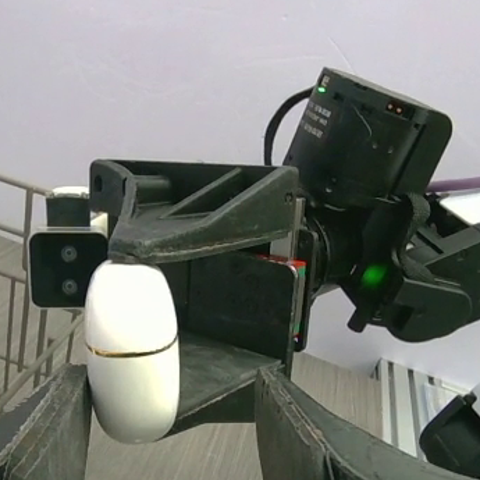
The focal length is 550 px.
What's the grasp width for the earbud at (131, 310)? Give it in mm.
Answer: Around 21 mm
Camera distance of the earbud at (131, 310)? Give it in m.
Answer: Around 0.127 m
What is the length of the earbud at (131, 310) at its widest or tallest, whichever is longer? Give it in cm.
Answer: Around 4.4 cm
